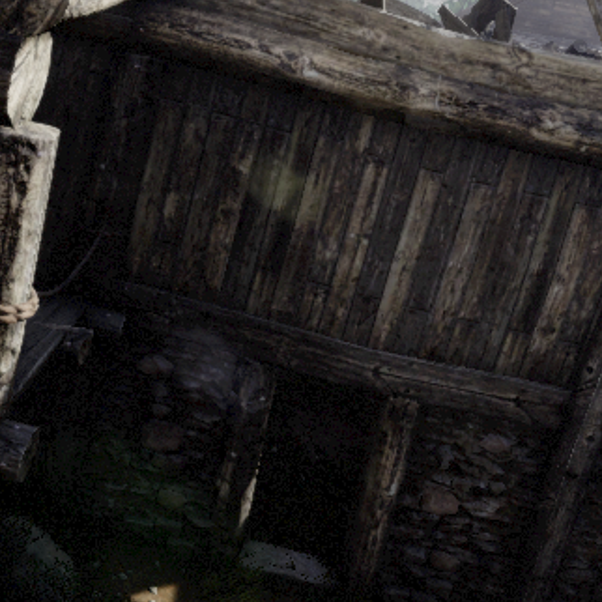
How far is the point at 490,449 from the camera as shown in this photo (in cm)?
606

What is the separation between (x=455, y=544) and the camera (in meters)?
6.39

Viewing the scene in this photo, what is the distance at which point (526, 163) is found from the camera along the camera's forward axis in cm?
540

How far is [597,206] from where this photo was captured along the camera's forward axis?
18.1 feet

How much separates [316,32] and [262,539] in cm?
534

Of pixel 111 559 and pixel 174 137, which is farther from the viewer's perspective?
pixel 111 559

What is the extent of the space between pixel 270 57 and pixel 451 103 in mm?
1587

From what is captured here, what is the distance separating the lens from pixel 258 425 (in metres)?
5.93

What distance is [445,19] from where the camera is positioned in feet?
27.2

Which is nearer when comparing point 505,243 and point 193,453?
point 505,243

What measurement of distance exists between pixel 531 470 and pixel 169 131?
4.73 meters

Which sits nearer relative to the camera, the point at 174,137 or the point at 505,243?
the point at 174,137

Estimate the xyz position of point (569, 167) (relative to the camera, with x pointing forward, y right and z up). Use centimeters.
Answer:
(542, 234, 120)

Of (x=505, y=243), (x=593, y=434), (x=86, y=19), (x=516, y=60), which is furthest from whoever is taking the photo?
(x=593, y=434)

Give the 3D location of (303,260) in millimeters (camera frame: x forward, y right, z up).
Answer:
(5514, 10, 384)

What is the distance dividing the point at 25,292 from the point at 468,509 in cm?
484

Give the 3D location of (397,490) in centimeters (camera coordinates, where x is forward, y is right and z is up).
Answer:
(619, 94, -187)

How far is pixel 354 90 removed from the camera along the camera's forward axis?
199 inches

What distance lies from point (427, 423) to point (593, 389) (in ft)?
5.01

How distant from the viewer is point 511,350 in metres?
5.84

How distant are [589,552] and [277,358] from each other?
377 centimetres

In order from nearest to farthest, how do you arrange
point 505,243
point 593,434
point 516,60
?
point 516,60, point 505,243, point 593,434

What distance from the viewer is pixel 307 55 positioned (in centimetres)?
494
